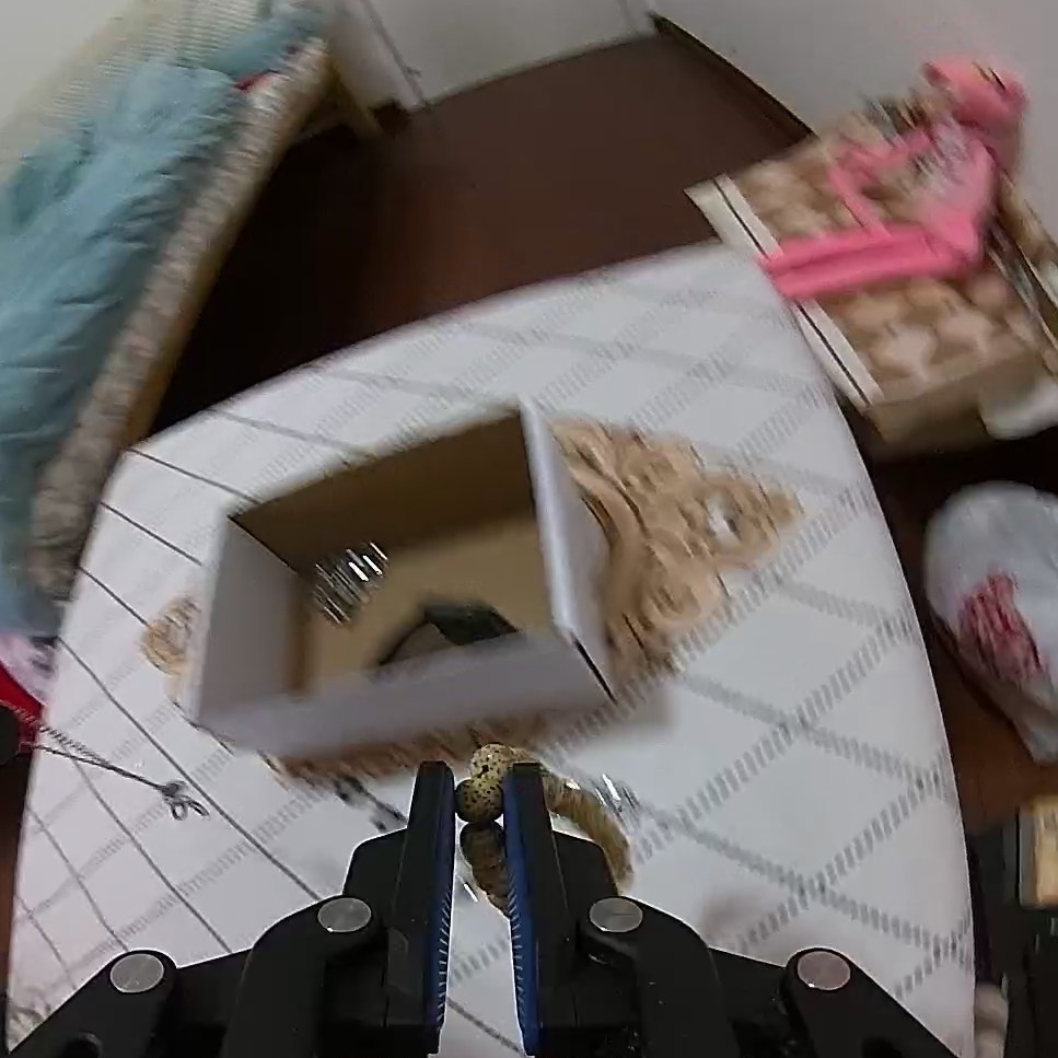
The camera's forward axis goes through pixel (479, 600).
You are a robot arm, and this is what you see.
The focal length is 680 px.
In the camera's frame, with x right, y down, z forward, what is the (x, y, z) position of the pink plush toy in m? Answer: (0.507, -0.482, 0.432)
